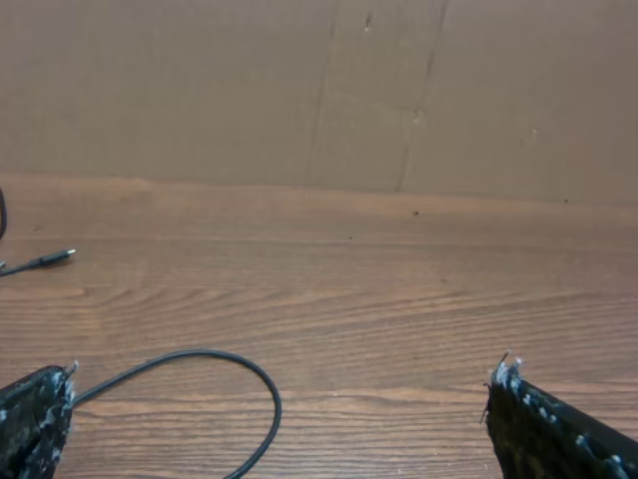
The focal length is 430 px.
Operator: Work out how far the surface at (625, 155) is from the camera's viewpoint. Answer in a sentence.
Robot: The range from the camera to the surface at (625, 155) is 744 millimetres.
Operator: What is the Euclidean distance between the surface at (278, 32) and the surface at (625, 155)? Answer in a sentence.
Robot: The distance separating the surface at (278, 32) and the surface at (625, 155) is roughly 603 millimetres.
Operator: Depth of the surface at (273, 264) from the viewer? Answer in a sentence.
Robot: The distance between the lens and the surface at (273, 264) is 447 millimetres.
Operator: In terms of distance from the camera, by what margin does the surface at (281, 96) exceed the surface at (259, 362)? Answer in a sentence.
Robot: Subtracting the depth of the surface at (259, 362) from that of the surface at (281, 96) gives 246 millimetres.
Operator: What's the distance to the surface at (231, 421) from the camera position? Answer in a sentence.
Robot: Seen from the camera, the surface at (231, 421) lies at a depth of 280 millimetres.
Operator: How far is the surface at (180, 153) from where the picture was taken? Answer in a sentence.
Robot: In this image, the depth of the surface at (180, 153) is roughly 578 millimetres.
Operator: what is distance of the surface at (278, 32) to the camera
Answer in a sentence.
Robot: The depth of the surface at (278, 32) is 535 millimetres.
